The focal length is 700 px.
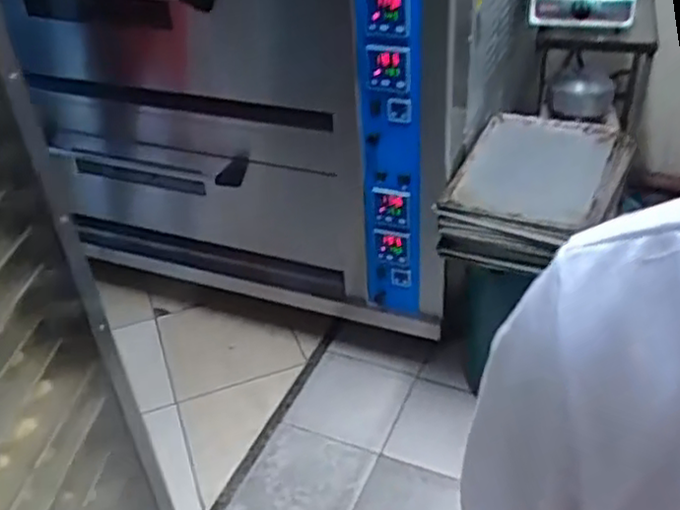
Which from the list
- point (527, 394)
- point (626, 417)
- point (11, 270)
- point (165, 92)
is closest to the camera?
point (626, 417)

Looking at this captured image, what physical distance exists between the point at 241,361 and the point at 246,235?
0.402 m

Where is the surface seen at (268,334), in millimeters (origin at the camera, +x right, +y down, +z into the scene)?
(-230, 256, 2255)

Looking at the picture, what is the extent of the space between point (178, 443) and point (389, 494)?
22.84 inches

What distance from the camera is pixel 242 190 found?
6.377 feet

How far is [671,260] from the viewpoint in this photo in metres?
0.251

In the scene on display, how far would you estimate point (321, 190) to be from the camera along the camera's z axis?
6.085ft

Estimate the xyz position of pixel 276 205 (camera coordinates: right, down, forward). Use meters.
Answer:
(-0.175, -0.137, 1.932)

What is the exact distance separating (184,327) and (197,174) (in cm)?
54.5

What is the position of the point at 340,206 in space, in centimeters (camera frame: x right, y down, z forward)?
(0.1, -13.0, 186.8)

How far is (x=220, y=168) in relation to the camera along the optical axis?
1945mm

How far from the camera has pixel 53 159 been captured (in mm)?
2159

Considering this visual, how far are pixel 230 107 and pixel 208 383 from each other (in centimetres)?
81.6

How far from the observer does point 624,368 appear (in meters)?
0.253

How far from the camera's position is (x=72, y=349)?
3.728 feet

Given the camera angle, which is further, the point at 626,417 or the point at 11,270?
the point at 11,270

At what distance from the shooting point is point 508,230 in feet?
4.943

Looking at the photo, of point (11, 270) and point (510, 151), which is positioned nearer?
point (11, 270)

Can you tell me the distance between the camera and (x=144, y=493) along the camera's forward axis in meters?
1.413

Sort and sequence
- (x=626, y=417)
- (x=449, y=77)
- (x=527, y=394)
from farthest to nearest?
1. (x=449, y=77)
2. (x=527, y=394)
3. (x=626, y=417)

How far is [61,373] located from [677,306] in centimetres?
105.9

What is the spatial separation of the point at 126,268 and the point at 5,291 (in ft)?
4.364
